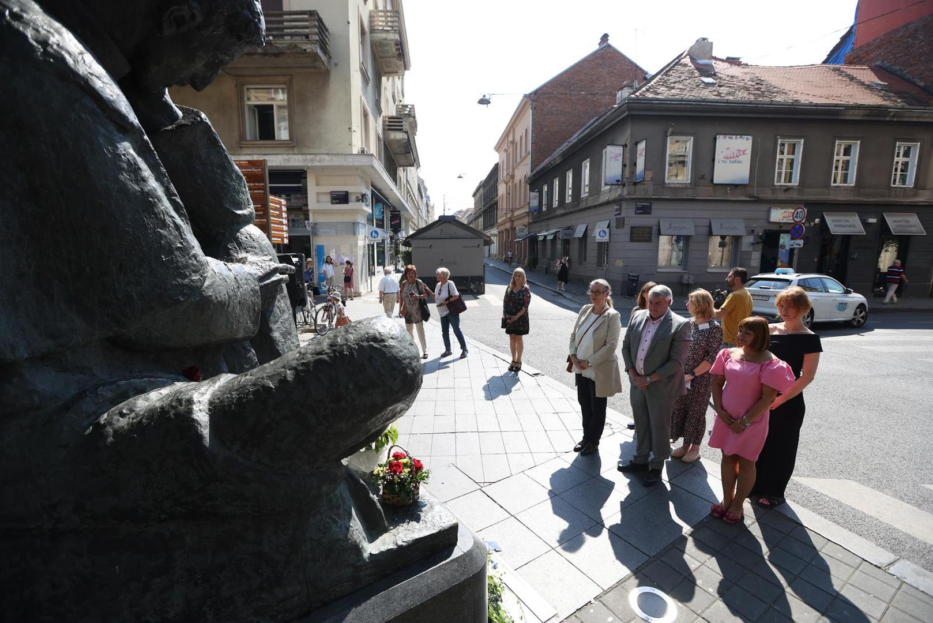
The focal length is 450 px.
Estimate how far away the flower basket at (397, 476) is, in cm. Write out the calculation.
Edge pixels: (415, 457), (383, 503)
True size ≈ 23.2 cm
Size in pixels = √((415 − 383)² + (503 − 457)²) = 56 px
Depth = focal length × true size / size in pixels = 450 × 23.2 / 56 = 186.4 cm
